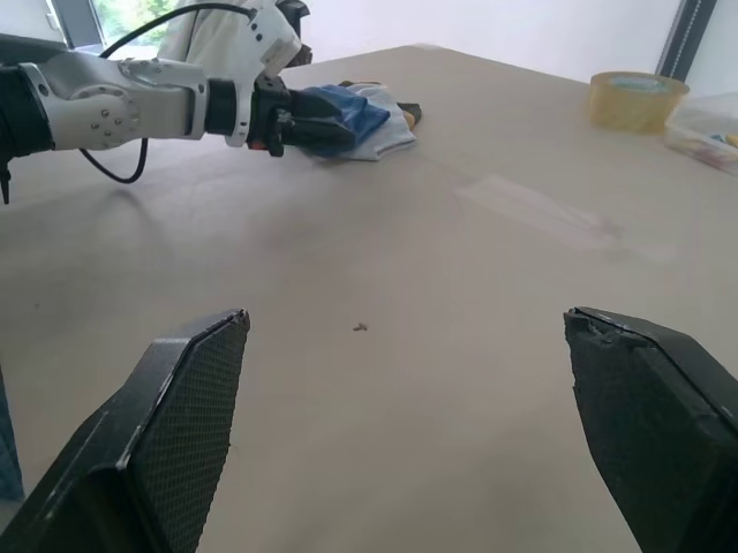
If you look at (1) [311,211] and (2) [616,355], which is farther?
(1) [311,211]

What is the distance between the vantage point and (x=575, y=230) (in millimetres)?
366

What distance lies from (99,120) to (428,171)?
11.47 inches

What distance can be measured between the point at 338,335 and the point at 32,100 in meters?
0.271

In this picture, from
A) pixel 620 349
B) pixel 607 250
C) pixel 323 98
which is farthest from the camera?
pixel 323 98

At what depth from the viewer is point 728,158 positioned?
46.9 cm

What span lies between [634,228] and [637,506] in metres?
0.356

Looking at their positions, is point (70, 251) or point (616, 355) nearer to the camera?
point (616, 355)

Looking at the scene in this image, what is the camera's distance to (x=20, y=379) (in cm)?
24.8

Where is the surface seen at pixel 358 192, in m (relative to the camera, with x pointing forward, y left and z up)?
(0.419, 0.004, 0.078)

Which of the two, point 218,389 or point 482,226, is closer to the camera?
point 218,389

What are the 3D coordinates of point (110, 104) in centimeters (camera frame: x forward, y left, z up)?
(33.6, 18.9, 13.0)

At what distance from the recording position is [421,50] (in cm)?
89.2

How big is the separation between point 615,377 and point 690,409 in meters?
0.017

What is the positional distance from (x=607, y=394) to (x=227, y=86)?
15.49 inches

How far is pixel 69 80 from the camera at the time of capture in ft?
1.069

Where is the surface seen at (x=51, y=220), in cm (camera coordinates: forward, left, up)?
(38.3, 26.6, 4.9)

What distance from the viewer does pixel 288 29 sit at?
1.197ft

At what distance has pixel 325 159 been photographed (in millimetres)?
480

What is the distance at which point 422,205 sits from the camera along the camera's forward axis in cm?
40.0

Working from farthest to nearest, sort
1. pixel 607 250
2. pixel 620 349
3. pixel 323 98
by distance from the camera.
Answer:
pixel 323 98, pixel 607 250, pixel 620 349

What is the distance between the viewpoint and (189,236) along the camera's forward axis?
0.361 m

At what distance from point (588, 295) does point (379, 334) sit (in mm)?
146
